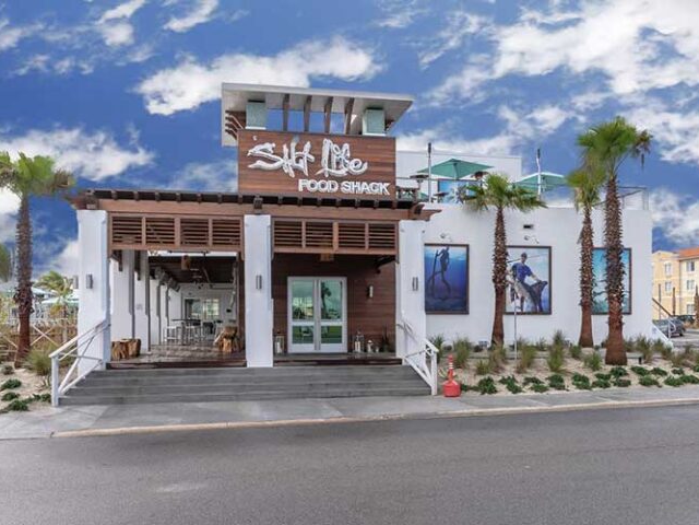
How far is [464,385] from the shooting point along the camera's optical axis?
50.8 feet

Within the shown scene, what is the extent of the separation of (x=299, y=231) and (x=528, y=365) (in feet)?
22.3

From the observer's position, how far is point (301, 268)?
1976 cm

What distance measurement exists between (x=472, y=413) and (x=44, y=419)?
7.95 m

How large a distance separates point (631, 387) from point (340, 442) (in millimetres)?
9546

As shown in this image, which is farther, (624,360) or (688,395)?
(624,360)

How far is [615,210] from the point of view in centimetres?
1845

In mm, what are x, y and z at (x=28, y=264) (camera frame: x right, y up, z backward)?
(-8662, -44, -17577)

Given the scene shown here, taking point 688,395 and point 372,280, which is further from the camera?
point 372,280

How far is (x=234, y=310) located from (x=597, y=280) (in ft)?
44.4

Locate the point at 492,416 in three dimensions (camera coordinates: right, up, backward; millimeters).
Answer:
(2686, -2895, -12531)

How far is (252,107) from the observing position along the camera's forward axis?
19.0m

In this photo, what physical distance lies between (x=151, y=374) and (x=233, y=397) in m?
2.13

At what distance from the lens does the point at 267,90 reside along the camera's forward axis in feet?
61.0

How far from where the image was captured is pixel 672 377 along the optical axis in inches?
674

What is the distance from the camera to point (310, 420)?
11.8 metres

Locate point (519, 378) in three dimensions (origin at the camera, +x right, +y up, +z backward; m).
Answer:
(4.18, -2.87, -16.40)

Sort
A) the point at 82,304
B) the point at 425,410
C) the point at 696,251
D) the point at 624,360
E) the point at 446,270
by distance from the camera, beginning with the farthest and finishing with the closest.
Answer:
1. the point at 696,251
2. the point at 446,270
3. the point at 624,360
4. the point at 82,304
5. the point at 425,410

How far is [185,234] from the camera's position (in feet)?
51.7

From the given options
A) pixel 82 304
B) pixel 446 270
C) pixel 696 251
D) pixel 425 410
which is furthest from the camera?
pixel 696 251

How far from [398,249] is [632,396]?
6.34 m

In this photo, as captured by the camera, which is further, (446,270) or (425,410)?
(446,270)

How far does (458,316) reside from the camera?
21.8 metres
